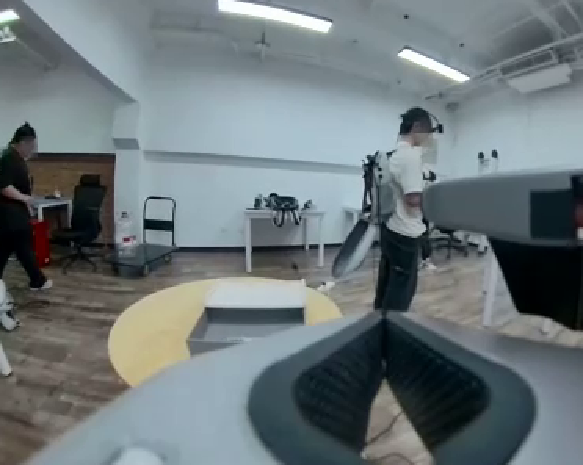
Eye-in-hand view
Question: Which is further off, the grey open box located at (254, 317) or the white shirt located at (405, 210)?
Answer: The white shirt

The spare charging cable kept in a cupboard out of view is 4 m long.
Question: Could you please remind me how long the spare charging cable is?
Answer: The spare charging cable is 4 m long.

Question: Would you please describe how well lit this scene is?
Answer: The room is brightly lit by ceiling lights, although the image looks a little soft.

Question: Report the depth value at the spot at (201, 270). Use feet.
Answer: Roughly 9.3 feet

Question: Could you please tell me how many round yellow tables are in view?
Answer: One round table.

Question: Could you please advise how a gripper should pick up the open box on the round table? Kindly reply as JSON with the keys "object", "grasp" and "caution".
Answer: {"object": "open box", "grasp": "Grip one side wall gently near its middle and lift slowly while keeping the box level.", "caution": "Avoid pulling on the lid, as it may bend or swing."}

